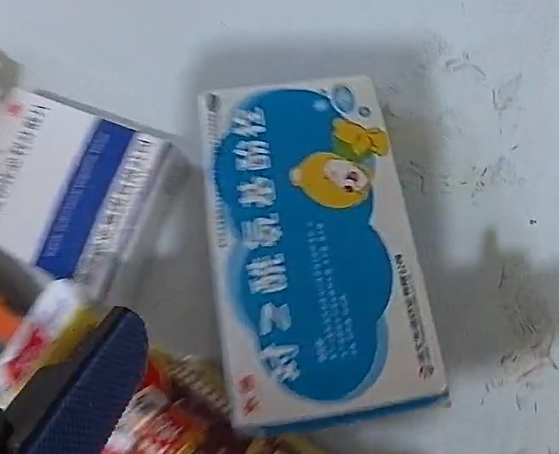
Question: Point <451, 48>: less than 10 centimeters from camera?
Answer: no

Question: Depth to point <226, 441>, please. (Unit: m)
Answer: around 0.149 meters

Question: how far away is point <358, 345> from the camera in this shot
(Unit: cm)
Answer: around 14.0 centimeters

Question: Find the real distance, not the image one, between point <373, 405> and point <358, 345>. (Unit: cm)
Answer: around 1.7 centimeters

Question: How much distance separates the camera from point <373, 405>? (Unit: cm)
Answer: around 13.5 centimeters

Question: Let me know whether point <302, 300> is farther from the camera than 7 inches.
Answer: no

